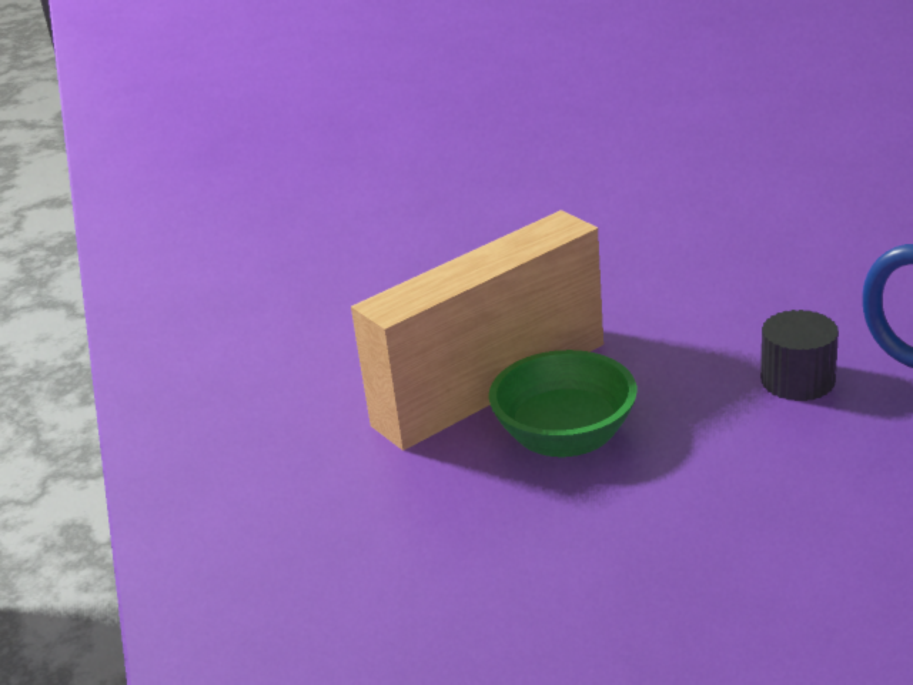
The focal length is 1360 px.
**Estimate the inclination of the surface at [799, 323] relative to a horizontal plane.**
0 degrees

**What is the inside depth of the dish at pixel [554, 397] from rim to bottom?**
1.7 cm

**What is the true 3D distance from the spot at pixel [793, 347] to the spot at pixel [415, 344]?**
18.9 cm

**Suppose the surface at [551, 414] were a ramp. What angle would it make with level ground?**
0 degrees

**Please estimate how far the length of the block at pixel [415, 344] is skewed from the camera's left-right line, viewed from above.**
37 degrees

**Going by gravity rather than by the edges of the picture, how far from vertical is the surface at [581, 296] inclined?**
0 degrees

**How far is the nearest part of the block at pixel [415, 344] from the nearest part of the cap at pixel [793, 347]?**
9.0 cm

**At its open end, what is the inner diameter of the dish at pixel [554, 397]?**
6.7 cm

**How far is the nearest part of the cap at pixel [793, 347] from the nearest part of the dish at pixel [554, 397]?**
6.9 cm

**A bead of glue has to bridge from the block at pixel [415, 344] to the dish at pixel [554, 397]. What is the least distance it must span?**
0.5 cm

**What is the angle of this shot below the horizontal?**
32 degrees

